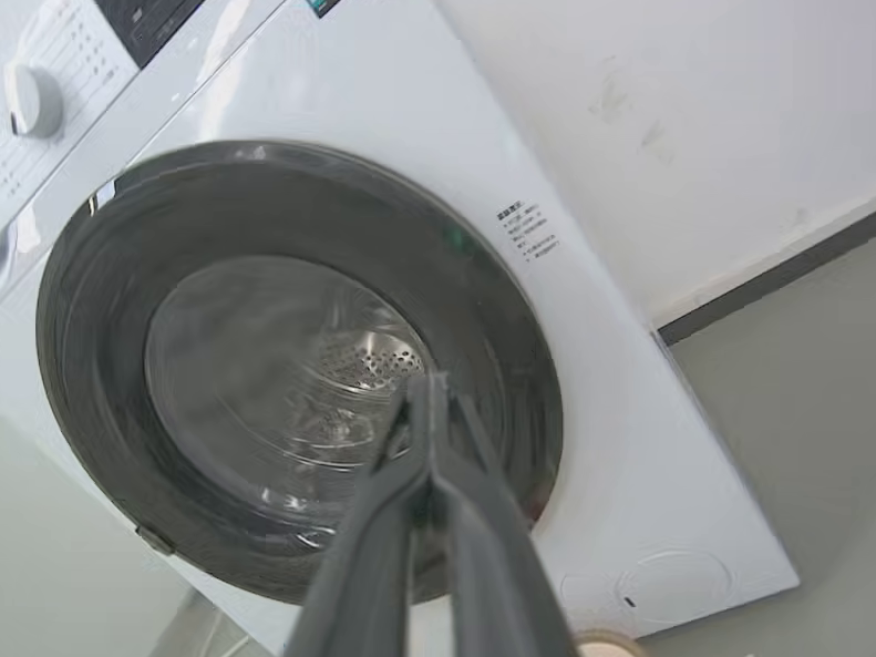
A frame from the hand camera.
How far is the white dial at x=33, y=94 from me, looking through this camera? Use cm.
Roughly 41.7 centimetres

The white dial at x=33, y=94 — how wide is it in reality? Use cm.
Roughly 4.0 centimetres

